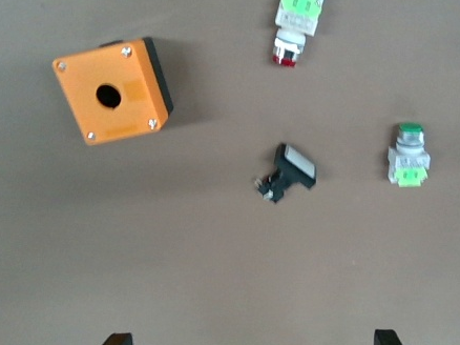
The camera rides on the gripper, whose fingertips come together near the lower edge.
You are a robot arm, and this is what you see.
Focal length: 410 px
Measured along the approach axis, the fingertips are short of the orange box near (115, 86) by 20.0 cm.
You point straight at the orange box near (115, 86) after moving 13.6 cm to the left and 13.2 cm up.
